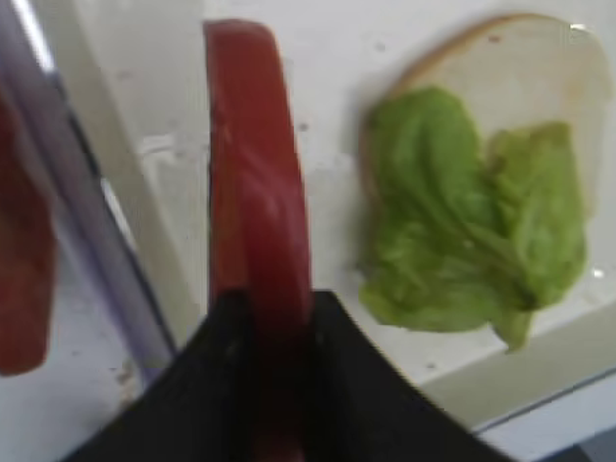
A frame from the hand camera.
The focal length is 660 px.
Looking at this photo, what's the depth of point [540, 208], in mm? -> 211
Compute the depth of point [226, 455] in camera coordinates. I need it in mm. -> 76
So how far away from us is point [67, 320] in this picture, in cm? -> 22.2
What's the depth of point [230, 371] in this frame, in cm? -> 8.9
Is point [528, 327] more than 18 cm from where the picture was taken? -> yes
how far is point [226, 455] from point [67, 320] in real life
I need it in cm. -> 16.4
